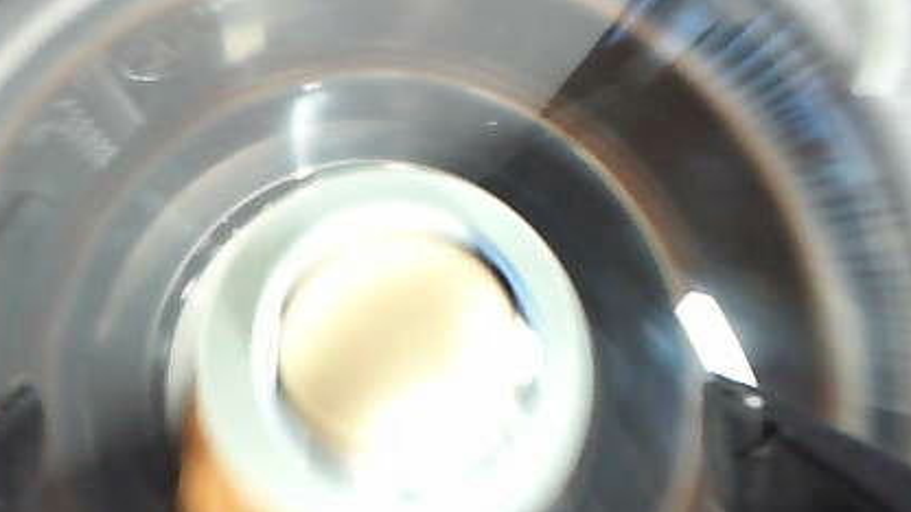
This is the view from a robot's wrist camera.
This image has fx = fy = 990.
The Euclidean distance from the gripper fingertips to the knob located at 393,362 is 1 inch.
